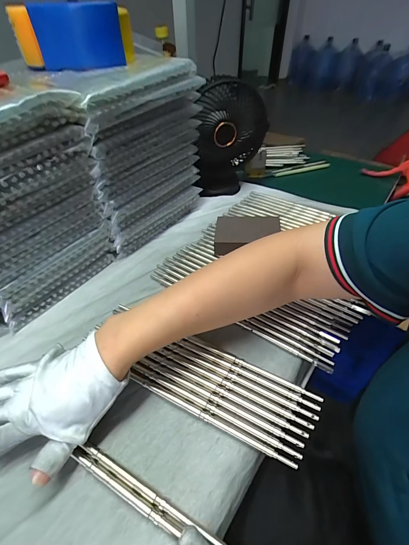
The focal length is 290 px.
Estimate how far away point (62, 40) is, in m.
0.334
